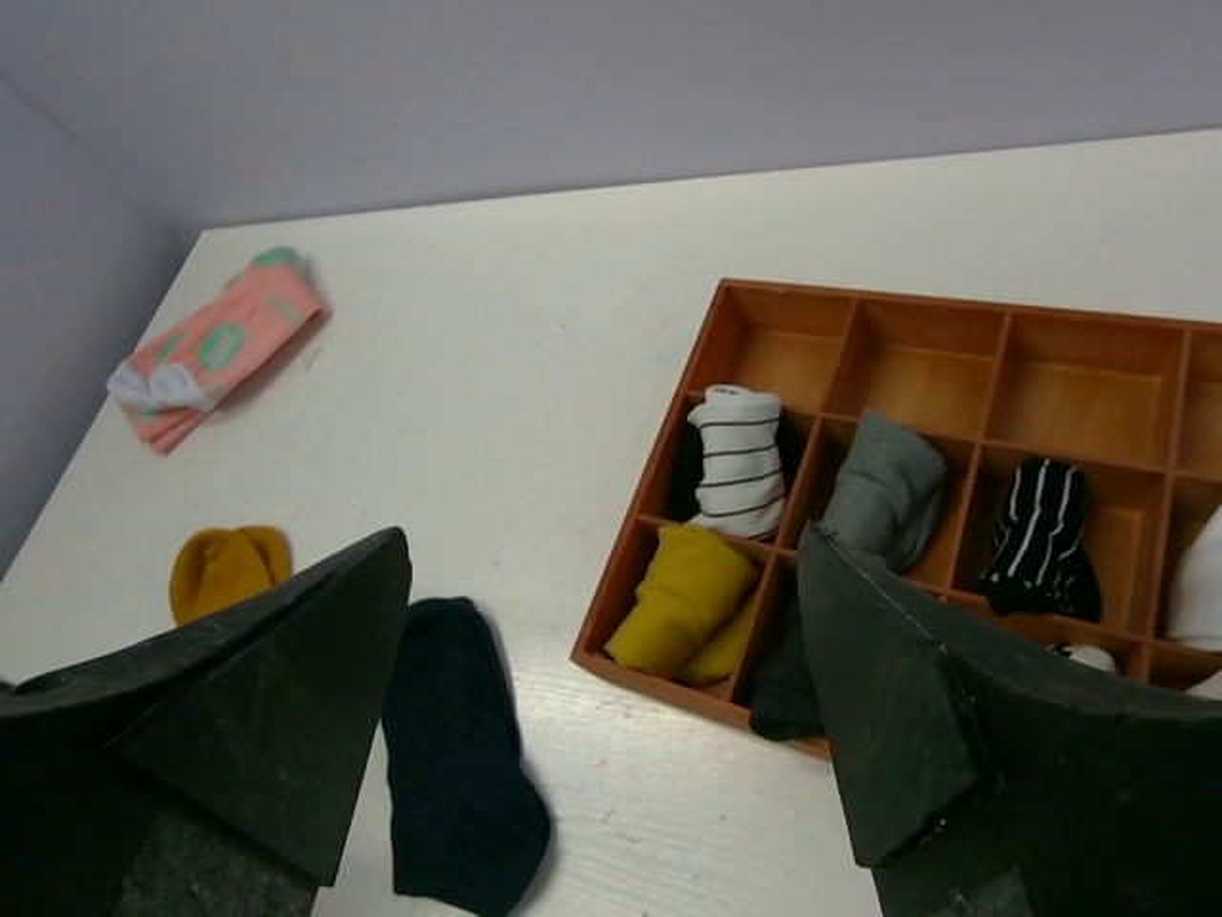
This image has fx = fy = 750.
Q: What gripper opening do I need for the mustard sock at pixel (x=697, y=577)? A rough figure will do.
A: 49 mm
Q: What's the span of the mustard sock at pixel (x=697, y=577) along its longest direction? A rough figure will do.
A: 79 mm
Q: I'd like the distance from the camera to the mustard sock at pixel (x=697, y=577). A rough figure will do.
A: 400 mm
